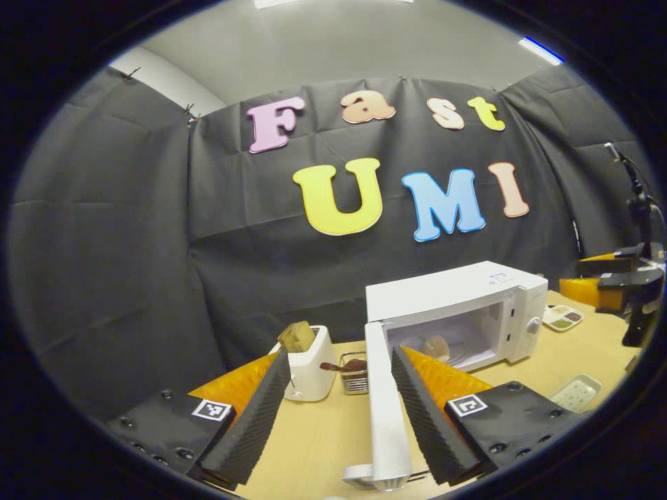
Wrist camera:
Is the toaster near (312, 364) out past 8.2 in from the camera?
Yes.

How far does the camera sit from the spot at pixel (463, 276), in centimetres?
55.6 cm.

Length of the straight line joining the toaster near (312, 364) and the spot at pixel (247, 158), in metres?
0.939 m.

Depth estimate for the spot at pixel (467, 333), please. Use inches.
21.2 in.

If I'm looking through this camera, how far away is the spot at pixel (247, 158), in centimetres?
86.9 cm.

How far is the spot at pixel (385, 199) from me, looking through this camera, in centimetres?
85.3 cm.

